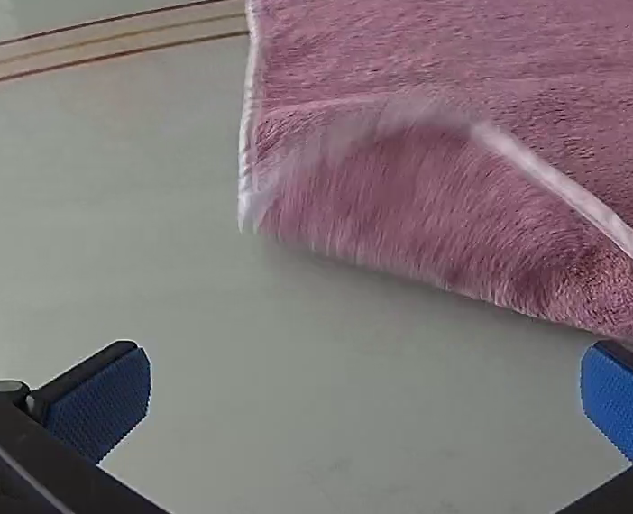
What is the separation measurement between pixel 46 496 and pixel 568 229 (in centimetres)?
20.3

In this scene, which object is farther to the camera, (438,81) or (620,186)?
(438,81)

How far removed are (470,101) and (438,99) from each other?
15 mm

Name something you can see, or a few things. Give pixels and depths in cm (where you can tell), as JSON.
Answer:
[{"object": "glass-topped desk", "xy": [88, 195]}, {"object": "pink towel", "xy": [586, 68], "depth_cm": 29.9}]

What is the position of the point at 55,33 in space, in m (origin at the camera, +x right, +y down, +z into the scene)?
(-0.164, -0.134, 0.380)

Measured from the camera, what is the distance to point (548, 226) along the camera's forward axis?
0.23m

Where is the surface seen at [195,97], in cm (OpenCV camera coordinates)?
(-6.1, -7.7, 32.3)

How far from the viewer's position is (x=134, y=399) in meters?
0.13

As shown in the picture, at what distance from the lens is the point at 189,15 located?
37.0 centimetres

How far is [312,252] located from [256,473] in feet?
0.29

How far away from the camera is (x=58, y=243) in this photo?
0.28 m

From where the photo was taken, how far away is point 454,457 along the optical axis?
20.6 centimetres

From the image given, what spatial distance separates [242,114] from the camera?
31.1 cm

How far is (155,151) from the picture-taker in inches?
11.96

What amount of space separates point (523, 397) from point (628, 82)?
171 mm

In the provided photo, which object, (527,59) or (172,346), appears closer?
(172,346)

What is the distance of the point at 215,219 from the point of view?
276 millimetres
